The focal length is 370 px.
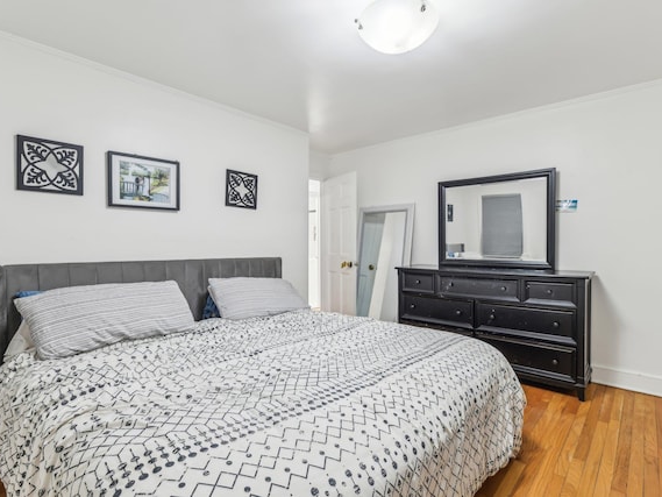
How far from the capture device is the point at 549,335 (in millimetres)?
2851

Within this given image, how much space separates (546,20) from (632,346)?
2.51 m

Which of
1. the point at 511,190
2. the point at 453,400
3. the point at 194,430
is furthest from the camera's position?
the point at 511,190

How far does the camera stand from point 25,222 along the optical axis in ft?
7.44

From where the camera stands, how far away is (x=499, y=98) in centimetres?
305

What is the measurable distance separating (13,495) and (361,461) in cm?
126

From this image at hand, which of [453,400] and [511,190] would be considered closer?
[453,400]

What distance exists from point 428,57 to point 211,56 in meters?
1.40

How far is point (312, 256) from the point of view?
641 cm

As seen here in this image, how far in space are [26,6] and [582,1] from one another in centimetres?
280

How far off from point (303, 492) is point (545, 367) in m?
2.68

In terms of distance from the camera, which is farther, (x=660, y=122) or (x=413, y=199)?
(x=413, y=199)

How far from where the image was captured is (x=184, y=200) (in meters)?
3.04

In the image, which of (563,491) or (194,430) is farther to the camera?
(563,491)

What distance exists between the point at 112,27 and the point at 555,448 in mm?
3420

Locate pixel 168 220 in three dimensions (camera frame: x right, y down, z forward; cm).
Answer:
(-127, -22, 294)

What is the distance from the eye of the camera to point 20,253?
88.4 inches

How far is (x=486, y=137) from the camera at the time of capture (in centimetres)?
362

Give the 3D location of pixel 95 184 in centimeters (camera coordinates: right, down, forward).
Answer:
(-158, -43, 255)

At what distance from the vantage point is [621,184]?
9.53 ft

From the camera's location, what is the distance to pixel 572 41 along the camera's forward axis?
85.8 inches

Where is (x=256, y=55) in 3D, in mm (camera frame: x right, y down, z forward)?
(-473, -1230, 2388)

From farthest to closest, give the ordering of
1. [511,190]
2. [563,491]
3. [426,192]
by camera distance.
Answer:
1. [426,192]
2. [511,190]
3. [563,491]
